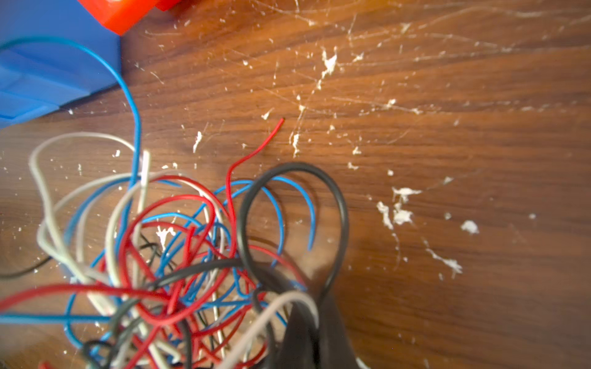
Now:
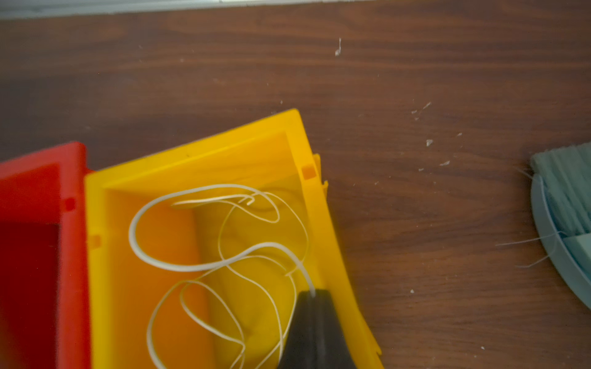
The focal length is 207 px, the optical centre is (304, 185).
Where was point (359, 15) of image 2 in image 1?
out of view
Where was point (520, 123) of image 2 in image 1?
out of view
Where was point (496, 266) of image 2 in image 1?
out of view
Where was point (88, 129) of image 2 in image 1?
out of view
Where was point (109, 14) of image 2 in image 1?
out of view
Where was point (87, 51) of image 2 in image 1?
out of view
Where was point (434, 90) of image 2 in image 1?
out of view
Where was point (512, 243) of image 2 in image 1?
out of view
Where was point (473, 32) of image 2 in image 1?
out of view
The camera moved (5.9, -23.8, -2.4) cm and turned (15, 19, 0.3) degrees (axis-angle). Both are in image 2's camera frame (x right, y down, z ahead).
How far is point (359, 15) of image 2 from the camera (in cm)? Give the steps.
Same point in image 1: out of view, so can't triangulate
Depth by eye: about 24.3 cm
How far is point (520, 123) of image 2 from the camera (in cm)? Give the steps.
Same point in image 1: out of view, so can't triangulate
Depth by eye: about 20.1 cm
